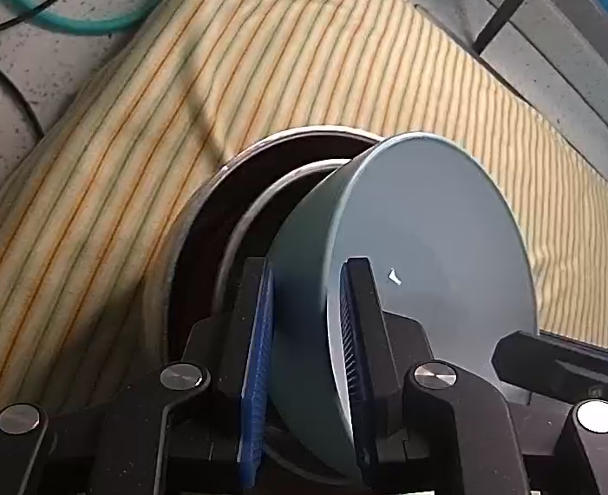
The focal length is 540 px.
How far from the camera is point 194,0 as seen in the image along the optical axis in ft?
0.74

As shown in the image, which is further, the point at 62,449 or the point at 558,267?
the point at 558,267

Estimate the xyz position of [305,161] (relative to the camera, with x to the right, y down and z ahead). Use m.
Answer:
(0.001, -0.027, 0.165)

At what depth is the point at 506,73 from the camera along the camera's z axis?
0.44 m

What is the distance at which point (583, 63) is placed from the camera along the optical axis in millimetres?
488

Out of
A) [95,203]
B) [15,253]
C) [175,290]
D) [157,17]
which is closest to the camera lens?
[175,290]

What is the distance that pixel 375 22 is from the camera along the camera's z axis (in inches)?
11.93

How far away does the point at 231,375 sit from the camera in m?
0.09

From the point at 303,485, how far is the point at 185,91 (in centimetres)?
16.3

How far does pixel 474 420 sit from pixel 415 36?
301 millimetres

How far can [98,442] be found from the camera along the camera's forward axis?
0.245ft

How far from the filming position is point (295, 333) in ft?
0.39

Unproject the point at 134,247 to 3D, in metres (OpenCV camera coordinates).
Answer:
(-0.065, 0.001, 0.199)

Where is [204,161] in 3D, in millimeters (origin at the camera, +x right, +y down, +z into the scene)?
(-42, -35, 222)

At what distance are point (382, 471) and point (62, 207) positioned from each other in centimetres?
15.7

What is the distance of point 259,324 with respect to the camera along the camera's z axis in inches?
3.99

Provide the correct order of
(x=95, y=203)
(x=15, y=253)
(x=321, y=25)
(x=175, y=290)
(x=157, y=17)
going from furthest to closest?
(x=321, y=25), (x=157, y=17), (x=95, y=203), (x=15, y=253), (x=175, y=290)

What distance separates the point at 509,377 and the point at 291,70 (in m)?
0.18

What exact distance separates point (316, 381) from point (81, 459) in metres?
0.06

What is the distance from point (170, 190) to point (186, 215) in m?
0.07

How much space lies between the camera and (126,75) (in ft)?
0.67

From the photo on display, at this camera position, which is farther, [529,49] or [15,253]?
[529,49]

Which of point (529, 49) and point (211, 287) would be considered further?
point (529, 49)
